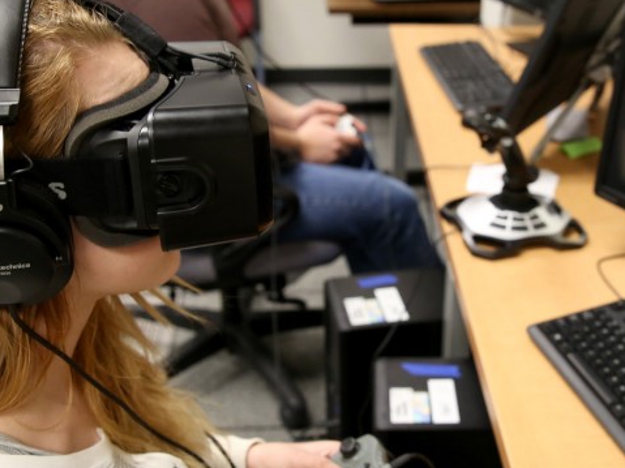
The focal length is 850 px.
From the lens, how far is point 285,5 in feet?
13.6

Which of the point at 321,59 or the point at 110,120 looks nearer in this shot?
the point at 110,120

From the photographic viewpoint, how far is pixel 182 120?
0.68 metres

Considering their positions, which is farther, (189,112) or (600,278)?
(600,278)

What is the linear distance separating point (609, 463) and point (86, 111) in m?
0.70

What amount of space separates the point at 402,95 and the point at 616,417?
5.43 ft

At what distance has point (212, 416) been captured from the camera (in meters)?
2.20

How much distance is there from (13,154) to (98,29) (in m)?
0.15

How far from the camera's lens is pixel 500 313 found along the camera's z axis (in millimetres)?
1247

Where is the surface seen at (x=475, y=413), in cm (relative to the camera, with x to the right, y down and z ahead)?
(28, 30, 140)

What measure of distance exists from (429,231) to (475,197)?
0.90 meters

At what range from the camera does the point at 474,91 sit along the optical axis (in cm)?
205

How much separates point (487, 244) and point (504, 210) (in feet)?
0.23

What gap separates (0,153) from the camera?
64 cm

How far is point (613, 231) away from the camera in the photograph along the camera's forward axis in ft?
4.79

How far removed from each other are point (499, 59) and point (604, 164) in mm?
1002

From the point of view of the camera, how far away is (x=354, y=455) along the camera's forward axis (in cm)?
106

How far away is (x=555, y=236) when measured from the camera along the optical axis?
55.6 inches

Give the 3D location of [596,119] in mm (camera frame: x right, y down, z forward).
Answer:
(673, -272, 1955)

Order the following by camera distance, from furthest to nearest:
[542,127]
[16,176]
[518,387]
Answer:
[542,127], [518,387], [16,176]

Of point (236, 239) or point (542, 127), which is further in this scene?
point (542, 127)

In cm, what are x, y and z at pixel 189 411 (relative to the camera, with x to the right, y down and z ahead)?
(-16, 23, 113)

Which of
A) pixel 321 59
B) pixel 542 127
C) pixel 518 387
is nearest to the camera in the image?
pixel 518 387
